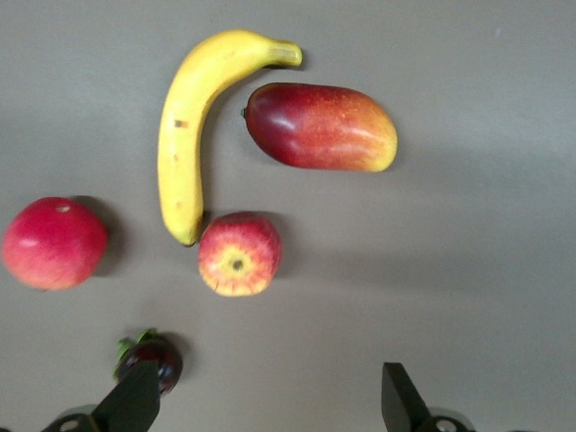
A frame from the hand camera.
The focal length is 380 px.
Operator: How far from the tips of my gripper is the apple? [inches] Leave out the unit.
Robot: 5.7
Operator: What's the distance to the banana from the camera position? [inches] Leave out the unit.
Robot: 11.8
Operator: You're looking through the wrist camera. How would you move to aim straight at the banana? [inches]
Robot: left 2.9, then up 5.5
